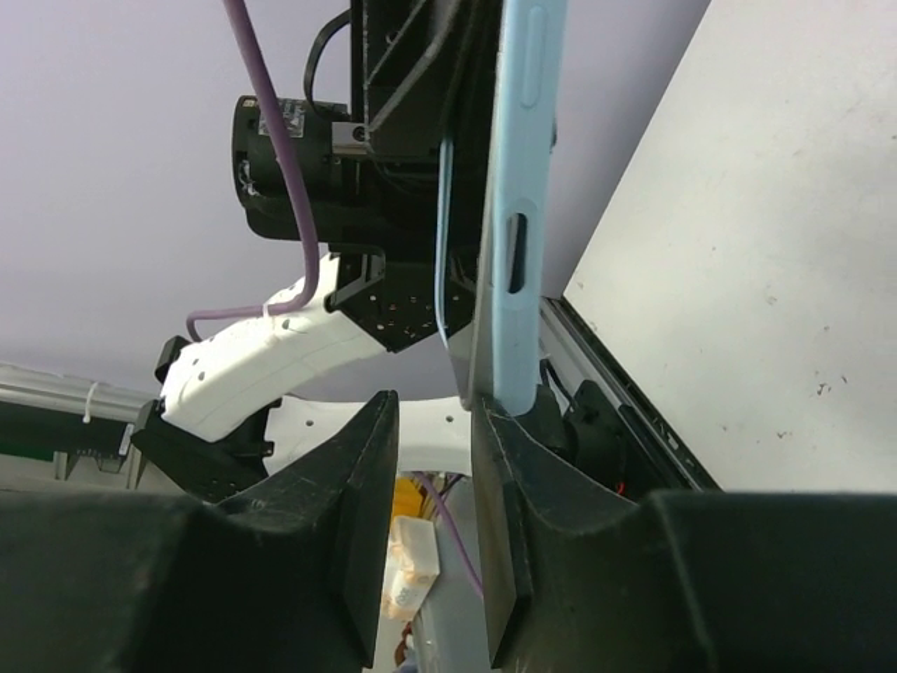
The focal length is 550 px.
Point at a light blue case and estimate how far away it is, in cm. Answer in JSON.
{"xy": [534, 21], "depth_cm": 10.2}
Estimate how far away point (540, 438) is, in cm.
47.1
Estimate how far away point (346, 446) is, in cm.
10.2
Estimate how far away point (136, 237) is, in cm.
63.7
